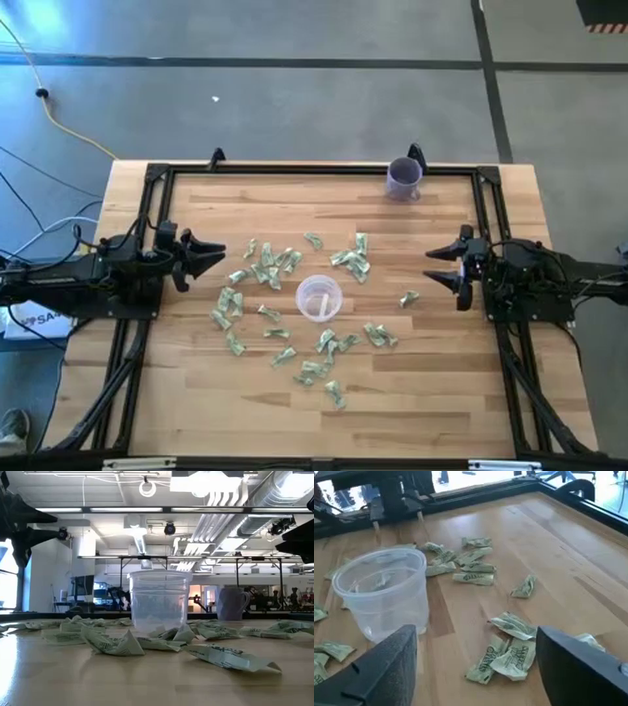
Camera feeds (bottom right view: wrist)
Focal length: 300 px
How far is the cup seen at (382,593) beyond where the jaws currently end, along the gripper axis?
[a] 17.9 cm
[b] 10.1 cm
[a]

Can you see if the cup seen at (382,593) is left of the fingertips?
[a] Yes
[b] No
[a]

